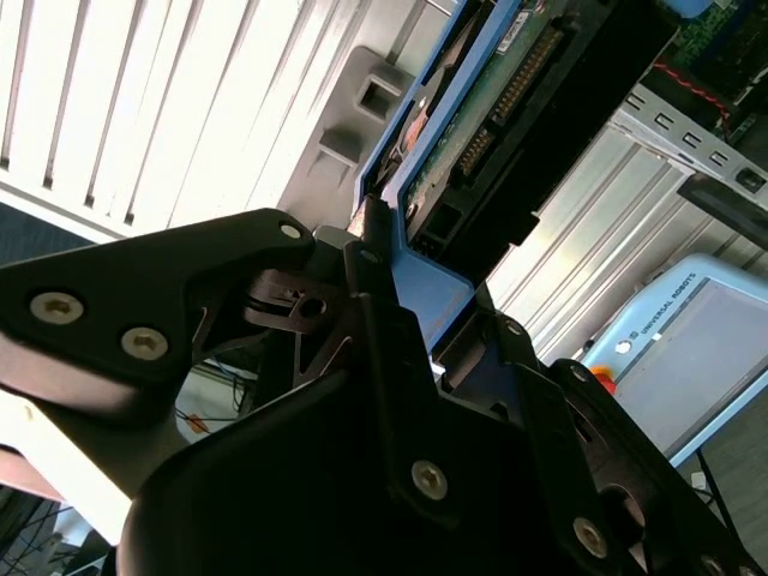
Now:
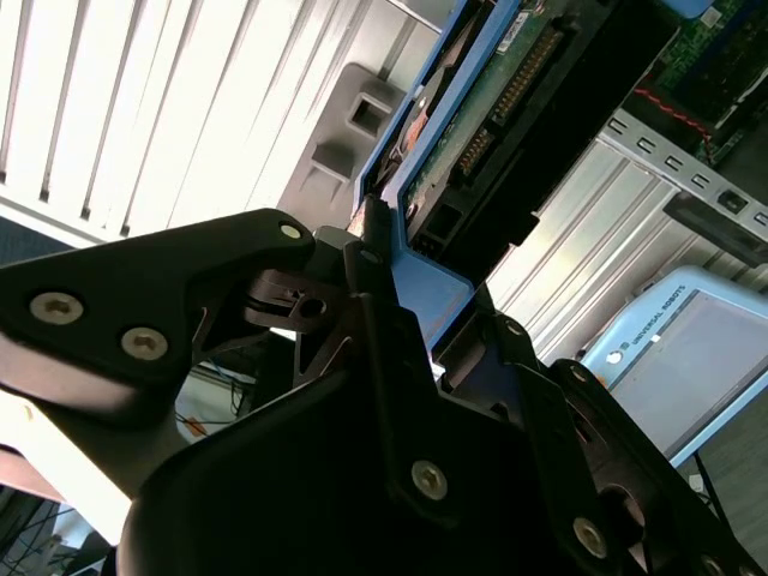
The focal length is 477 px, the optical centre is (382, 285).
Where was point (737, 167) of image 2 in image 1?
[753, 148]
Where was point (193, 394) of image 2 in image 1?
[195, 390]
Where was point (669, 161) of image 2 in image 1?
[686, 138]
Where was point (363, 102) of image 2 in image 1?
[371, 84]
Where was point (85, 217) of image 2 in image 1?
[89, 205]
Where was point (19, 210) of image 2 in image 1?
[22, 197]
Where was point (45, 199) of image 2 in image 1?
[48, 186]
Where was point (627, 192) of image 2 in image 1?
[636, 179]
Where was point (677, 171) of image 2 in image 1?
[695, 148]
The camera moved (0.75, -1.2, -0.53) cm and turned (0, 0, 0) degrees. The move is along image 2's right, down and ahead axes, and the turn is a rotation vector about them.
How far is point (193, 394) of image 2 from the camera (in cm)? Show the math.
Match in image 1: (195, 390)
Lens distortion: small
Corrected for the turn = (195, 390) rotated by (0, 0, 0) degrees = (195, 390)
Parallax in y = 390 - 394 = -4 px, too small to triangulate
Depth: about 148.8 cm
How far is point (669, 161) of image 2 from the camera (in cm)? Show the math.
Match in image 1: (686, 138)
Lens distortion: small
Corrected for the turn = (686, 138) rotated by (0, 0, 0) degrees = (686, 138)
Parallax in y = 138 - 161 = -23 px
Pixels from centre = 138 - 285 = -147 px
Depth = (focal length * move down - pixels from centre * move ahead) / parallax = (477 * (-1.2) - (-147) * (-0.53)) / (-23) = (-572.4 - 77.91) / (-23) = -650.31 / (-23) = 28.3 cm
